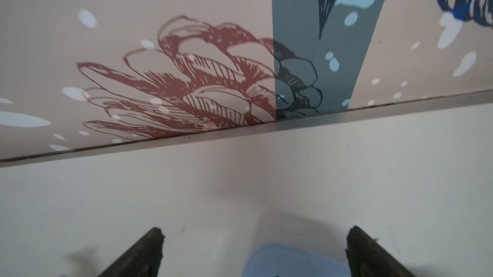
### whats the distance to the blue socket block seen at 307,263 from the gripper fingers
I estimate 6 cm.

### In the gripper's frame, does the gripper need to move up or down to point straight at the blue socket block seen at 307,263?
Go down.

